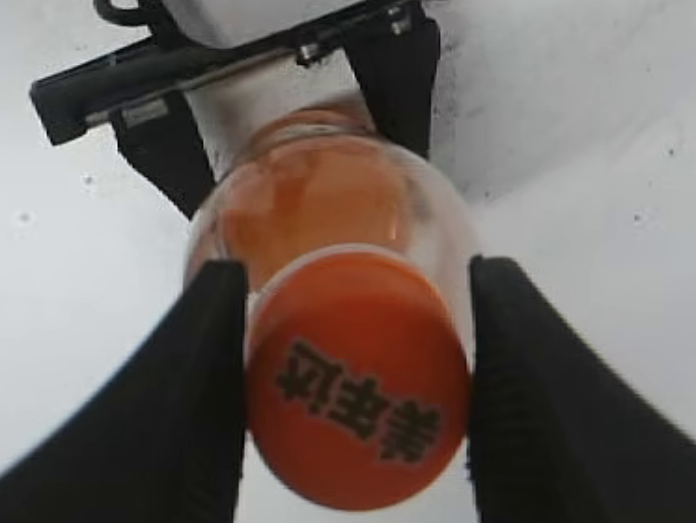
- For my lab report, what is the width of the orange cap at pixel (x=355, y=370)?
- Roughly 2.7 cm
